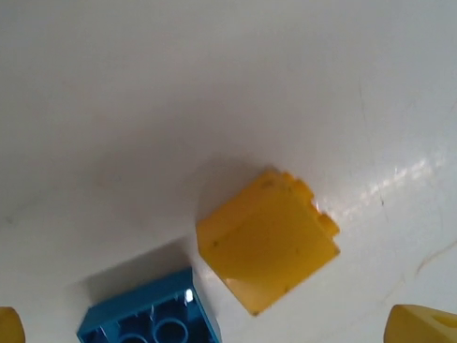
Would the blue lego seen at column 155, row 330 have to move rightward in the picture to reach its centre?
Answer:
yes
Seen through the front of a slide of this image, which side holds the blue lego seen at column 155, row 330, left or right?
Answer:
left
